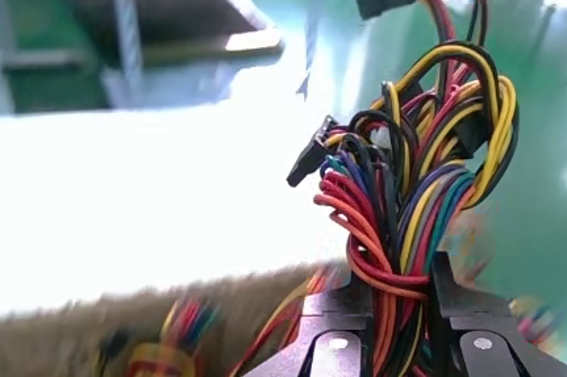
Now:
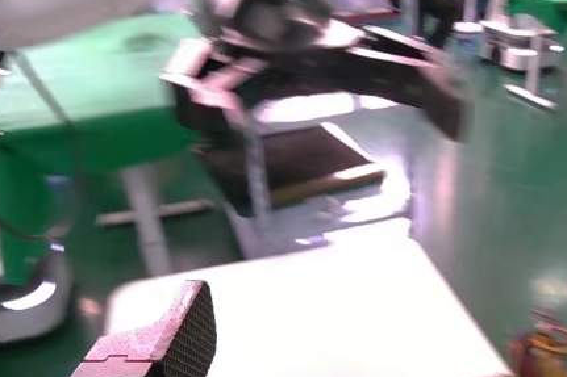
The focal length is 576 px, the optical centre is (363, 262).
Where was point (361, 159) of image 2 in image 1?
[258, 24]
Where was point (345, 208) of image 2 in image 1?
[233, 78]
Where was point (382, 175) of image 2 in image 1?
[280, 49]
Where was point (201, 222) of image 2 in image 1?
[68, 82]
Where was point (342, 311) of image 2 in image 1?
[203, 184]
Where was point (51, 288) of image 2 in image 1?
out of view
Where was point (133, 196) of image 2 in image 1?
out of view
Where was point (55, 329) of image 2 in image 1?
out of view
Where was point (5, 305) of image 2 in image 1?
out of view
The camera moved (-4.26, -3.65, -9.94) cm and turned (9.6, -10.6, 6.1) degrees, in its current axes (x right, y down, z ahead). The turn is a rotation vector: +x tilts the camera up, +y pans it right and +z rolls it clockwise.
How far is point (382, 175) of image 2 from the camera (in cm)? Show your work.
Match in image 1: (280, 49)
Lens distortion: small
With the camera's turn undone = (280, 49) rotated by (-9.6, 10.6, -6.1) degrees = (373, 159)
Parallax in y = 159 - 175 = -16 px
Pixels from centre = 159 - 262 = -103 px
Depth = (focal length × move down - pixels from centre × move ahead) / parallax = (576 × (-3.65) - (-103) × (-9.94)) / (-16) = (-2102.4 - 1023.82) / (-16) = -3126.22 / (-16) = 195.4 cm
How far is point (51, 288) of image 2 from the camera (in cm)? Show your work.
Match in image 1: out of view, so can't triangulate
Depth by eye ≈ 182.3 cm
